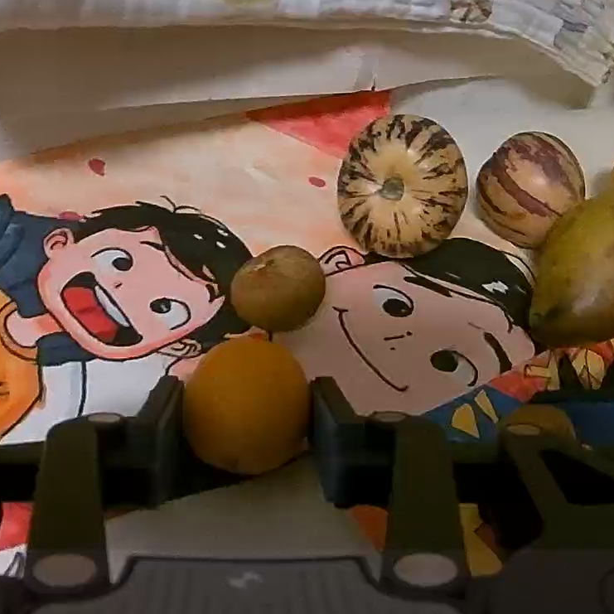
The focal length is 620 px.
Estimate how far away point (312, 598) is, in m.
0.05
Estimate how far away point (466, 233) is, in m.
0.25
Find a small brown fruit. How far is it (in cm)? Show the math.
Location: (278, 290)
Endpoints: (239, 314), (320, 267)
Span in the image = √((320 − 239)² + (314 − 267)²) = 94 px
Real span ≈ 2.9 cm
Distance = focal length × real span / span in the image = 620 × 2.9 / 94 = 19.1 cm
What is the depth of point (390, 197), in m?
0.21
